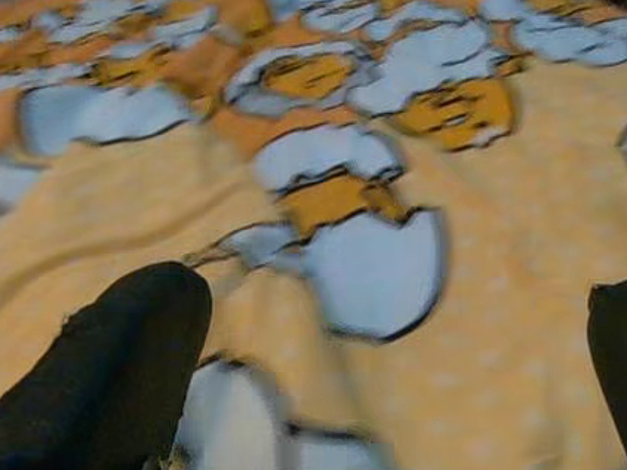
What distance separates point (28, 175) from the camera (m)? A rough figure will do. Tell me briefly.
Relative to the camera, point (28, 175) sits at a depth of 0.47 metres.
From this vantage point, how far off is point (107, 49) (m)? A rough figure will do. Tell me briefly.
In camera coordinates, point (107, 49) has a depth of 0.87 metres.
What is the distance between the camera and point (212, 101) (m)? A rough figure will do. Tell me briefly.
From the viewpoint of this photo, point (212, 101) is 0.66 metres away.
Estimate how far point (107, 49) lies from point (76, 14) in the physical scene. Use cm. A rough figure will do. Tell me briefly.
Taking depth into account, point (76, 14) and point (107, 49) are 27 centimetres apart.
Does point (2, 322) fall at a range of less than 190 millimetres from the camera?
no
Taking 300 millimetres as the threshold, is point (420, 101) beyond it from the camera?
yes
